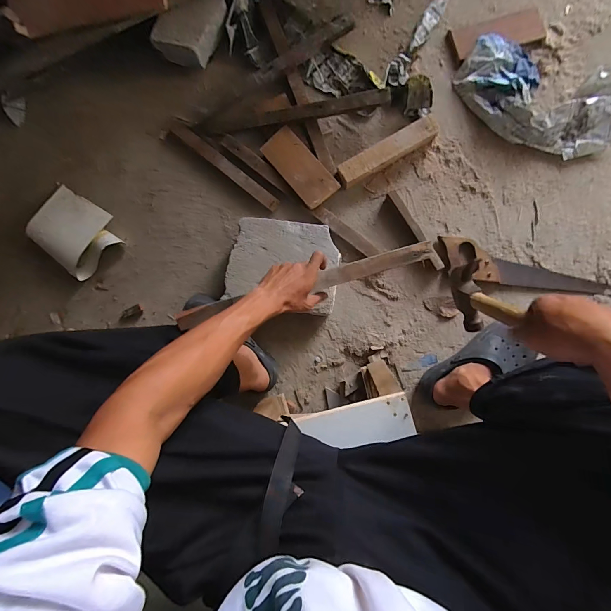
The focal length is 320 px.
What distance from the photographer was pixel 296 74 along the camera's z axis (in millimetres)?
765

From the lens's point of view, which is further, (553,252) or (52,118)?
(52,118)

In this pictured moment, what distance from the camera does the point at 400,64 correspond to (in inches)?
28.98

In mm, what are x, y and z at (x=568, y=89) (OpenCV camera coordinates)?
(601, -494, 727)

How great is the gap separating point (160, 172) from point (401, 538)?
35.75 inches

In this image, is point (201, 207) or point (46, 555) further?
point (201, 207)

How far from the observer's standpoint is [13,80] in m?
0.84

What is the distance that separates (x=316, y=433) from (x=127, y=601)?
1.078 feet

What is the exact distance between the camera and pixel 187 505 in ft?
1.15

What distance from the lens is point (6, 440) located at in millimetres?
318

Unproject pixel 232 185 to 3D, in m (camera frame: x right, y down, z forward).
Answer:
(-0.178, -0.293, 0.778)

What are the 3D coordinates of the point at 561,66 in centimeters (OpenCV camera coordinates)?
(58.8, -54.9, 72.9)

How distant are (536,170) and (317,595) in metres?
0.88

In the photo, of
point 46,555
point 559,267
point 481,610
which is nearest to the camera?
point 46,555

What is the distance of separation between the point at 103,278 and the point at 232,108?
53.1cm

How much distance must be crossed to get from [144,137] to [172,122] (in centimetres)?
8.4

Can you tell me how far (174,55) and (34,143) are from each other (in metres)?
0.46

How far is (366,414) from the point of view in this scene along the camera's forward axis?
1.698ft

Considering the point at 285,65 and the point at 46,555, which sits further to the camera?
the point at 285,65

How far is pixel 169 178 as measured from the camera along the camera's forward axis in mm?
822

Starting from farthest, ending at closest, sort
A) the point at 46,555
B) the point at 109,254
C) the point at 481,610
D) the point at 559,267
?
the point at 109,254, the point at 559,267, the point at 481,610, the point at 46,555

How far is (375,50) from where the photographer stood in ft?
2.54

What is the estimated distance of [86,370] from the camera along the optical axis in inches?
15.00
